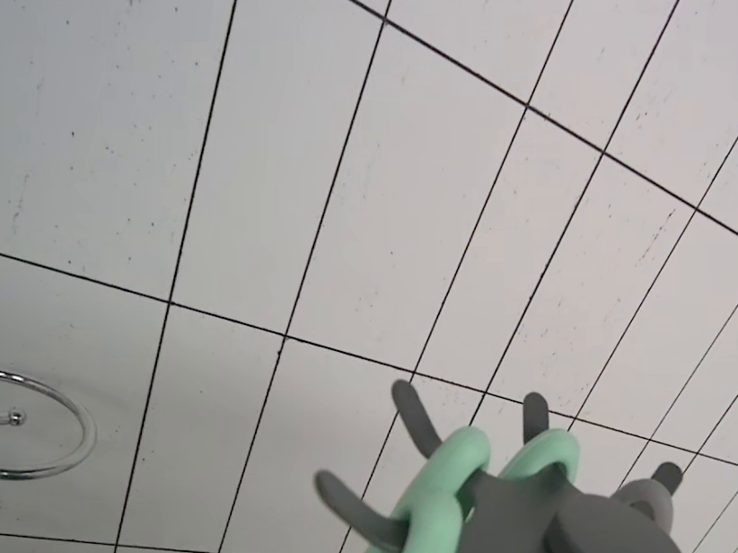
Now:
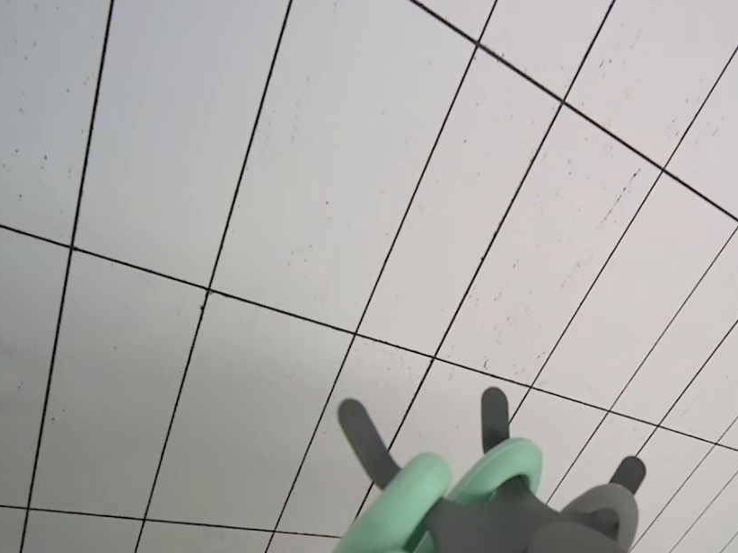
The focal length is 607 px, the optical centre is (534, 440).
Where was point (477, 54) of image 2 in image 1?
[526, 115]
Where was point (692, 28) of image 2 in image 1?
[720, 80]
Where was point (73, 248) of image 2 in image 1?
[170, 303]
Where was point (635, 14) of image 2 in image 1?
[667, 72]
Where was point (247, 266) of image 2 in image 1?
[320, 313]
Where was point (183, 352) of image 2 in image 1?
[260, 394]
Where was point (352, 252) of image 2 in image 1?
[412, 297]
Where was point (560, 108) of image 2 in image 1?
[601, 158]
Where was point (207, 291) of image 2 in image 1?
[284, 337]
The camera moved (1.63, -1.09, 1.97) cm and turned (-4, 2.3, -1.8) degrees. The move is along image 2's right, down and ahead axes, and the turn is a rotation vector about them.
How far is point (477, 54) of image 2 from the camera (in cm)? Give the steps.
Match in image 1: (526, 115)
Lens distortion: small, but non-square pixels can throw off triangulation
Estimated depth ≈ 29.6 cm
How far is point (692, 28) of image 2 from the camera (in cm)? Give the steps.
Match in image 1: (720, 80)
Lens distortion: small, but non-square pixels can throw off triangulation
Estimated depth ≈ 32.0 cm
